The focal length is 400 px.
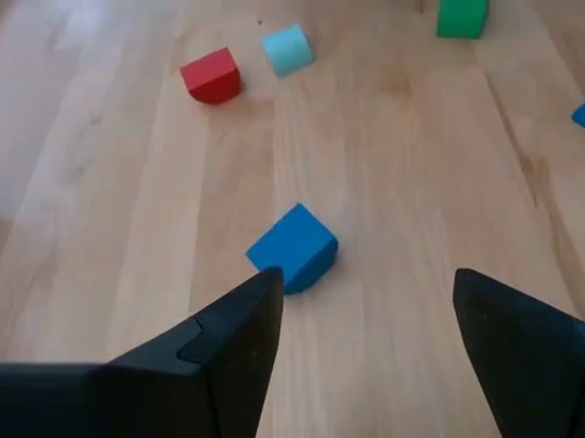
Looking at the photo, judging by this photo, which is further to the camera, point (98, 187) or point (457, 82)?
point (98, 187)

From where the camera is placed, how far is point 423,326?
177 millimetres

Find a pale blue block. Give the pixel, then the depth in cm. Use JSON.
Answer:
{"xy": [287, 49], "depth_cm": 28.4}

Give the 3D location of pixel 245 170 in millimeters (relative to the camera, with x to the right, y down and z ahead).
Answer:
(-29, -30, 256)

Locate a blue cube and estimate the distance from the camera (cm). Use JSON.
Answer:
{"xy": [293, 247], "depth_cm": 19.3}

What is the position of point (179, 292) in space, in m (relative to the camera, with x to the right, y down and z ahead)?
(-0.061, 0.041, 0.225)

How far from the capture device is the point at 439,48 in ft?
0.858

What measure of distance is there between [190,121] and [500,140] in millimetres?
209

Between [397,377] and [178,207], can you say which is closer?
[397,377]

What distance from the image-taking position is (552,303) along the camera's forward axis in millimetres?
164

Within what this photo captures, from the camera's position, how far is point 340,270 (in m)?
0.203

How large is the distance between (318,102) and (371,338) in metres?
0.161

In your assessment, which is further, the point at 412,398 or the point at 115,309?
the point at 115,309

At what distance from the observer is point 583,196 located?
0.183 meters

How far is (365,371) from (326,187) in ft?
0.343

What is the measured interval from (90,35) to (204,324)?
1.361 ft

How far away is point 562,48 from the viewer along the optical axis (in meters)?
0.231

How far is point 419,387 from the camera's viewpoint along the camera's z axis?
16.5cm

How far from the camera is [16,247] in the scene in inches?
11.03
